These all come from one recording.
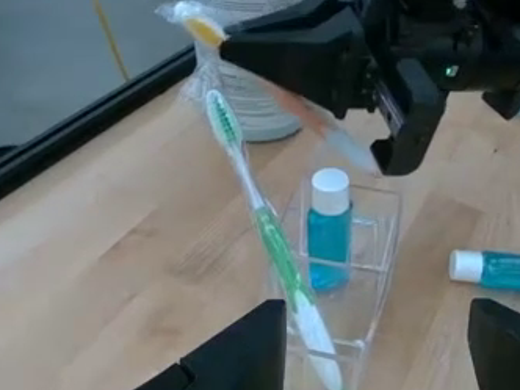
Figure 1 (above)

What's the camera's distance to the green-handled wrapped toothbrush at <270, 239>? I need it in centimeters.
approx. 26.5 cm

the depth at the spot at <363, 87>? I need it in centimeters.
approx. 28.5 cm

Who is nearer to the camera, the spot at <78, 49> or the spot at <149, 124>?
the spot at <149, 124>

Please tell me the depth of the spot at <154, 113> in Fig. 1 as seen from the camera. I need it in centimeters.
approx. 52.9 cm

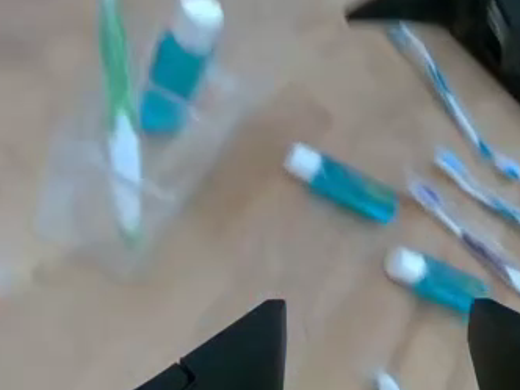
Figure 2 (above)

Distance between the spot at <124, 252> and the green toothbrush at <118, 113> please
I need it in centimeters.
approx. 8.1 cm

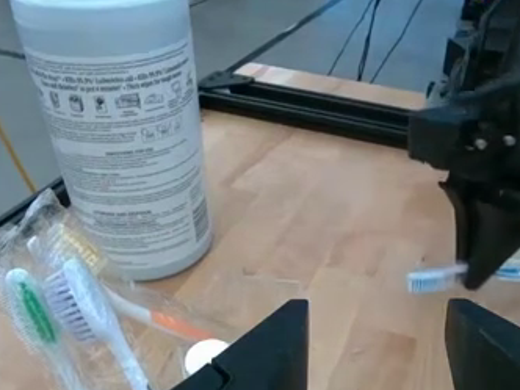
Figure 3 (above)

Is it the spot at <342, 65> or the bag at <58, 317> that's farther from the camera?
the spot at <342, 65>

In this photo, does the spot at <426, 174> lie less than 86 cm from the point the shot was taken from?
yep

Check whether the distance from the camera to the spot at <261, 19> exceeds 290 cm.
yep

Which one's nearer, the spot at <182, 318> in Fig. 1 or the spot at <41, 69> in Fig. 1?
the spot at <182, 318> in Fig. 1

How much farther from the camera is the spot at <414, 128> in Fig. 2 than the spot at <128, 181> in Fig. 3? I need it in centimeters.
10.8 cm

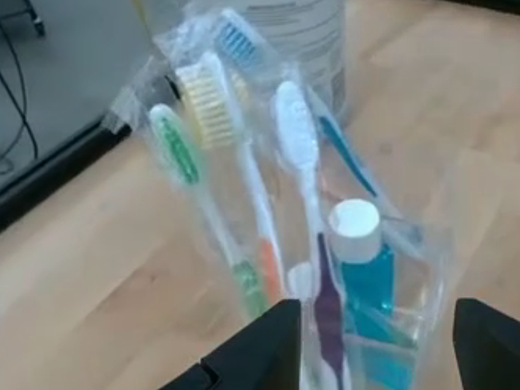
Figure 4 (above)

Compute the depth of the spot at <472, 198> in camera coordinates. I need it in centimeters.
approx. 34.1 cm

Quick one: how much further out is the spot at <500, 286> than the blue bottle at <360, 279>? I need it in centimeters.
approx. 6.3 cm

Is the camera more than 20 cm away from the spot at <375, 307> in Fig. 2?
yep

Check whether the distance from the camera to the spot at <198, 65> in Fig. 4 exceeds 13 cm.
yep

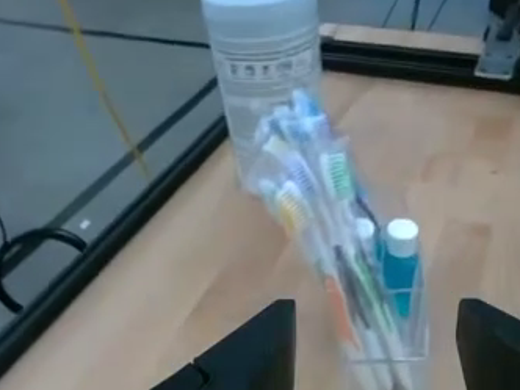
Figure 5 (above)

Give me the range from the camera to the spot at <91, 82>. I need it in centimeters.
approx. 294.3 cm

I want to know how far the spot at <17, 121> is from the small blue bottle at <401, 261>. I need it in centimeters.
approx. 267.9 cm

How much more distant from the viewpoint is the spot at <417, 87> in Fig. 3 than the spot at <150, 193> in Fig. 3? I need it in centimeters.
approx. 251.8 cm

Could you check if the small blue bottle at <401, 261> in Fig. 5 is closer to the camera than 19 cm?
nope

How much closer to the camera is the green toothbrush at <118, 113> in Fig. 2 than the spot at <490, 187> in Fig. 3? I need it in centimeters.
6.8 cm

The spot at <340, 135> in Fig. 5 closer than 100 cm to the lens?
yep

